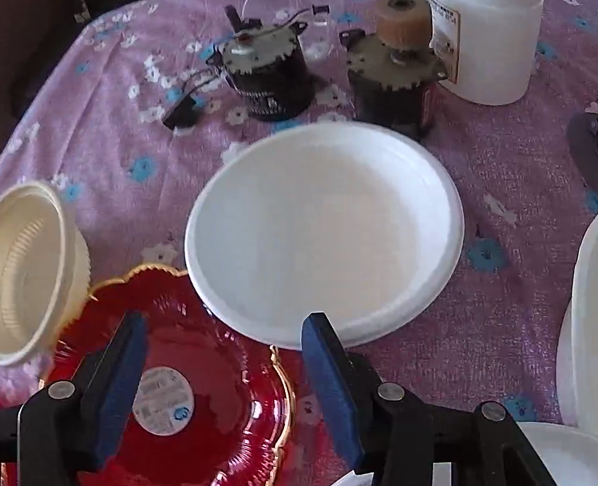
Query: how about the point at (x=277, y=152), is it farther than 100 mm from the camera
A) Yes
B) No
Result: A)
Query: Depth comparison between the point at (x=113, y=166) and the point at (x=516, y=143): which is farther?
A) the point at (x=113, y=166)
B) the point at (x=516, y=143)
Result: A)
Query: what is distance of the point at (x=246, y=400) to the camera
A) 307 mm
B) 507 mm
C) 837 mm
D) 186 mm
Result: D)
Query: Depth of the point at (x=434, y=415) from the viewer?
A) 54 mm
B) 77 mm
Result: B)
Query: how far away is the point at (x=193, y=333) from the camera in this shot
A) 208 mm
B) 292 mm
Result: A)
